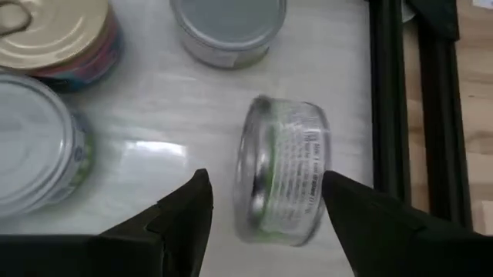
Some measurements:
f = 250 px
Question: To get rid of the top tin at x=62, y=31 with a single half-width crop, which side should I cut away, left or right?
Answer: left

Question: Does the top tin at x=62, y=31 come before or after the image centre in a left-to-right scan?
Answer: before

